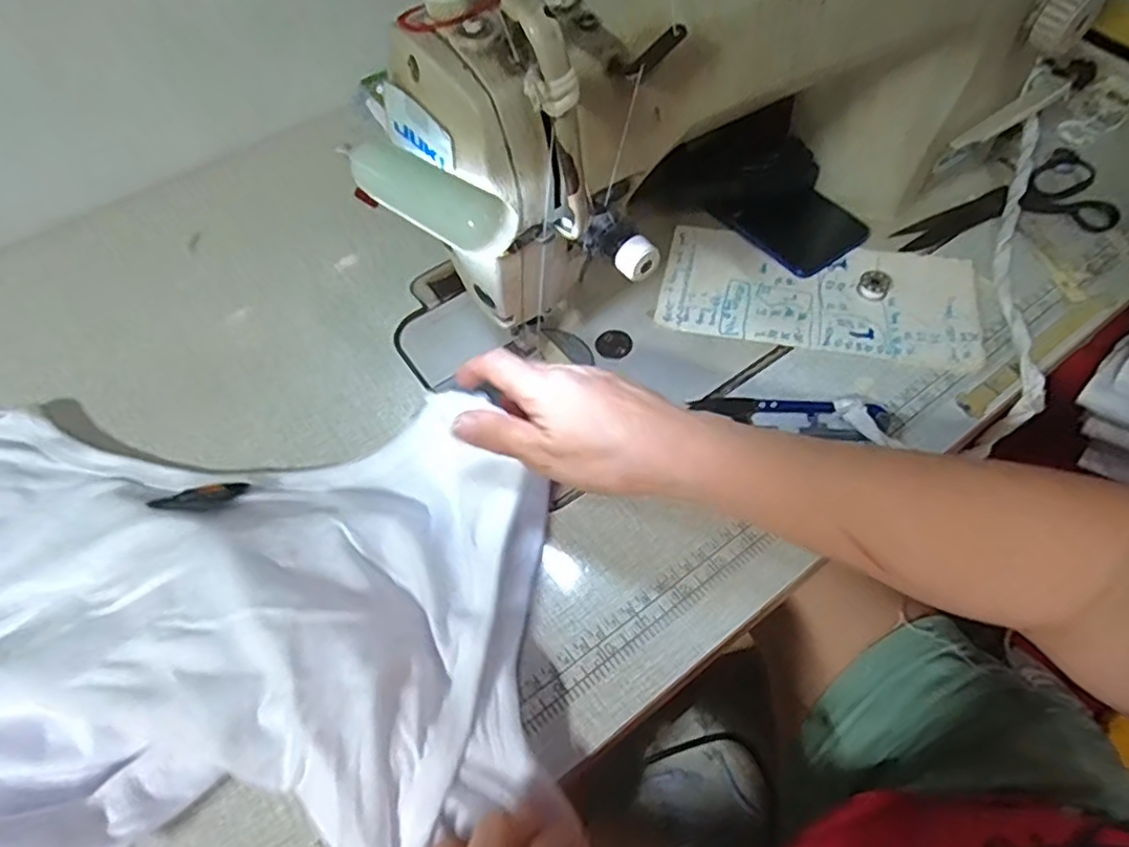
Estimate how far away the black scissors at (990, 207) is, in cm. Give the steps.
Opposite edges: (894, 234), (1118, 210)
Real size across the line of sight ≈ 17.1 cm
Size in the image = √((1118 - 894)² + (234 - 210)²) = 225 px
Focal length ≈ 670 px
Distance from the camera = focal length · real size / size in the image = 670 · 17.1 / 225 = 50.9 cm
